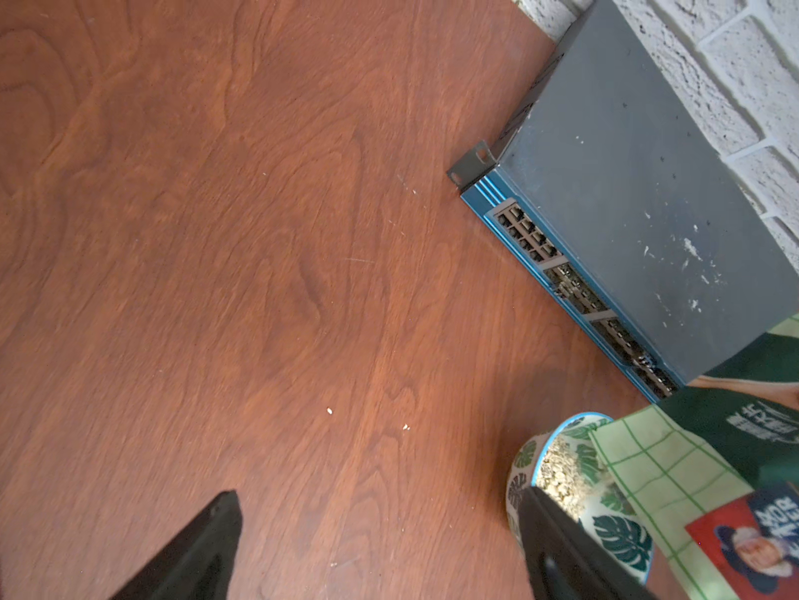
Query: What move do the gripper fingers need, in their own frame, to reach the leaf-patterned bowl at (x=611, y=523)? Measure in centimetres. A rough figure will do.
Result: It's 17 centimetres right, 15 centimetres down and 9 centimetres forward.
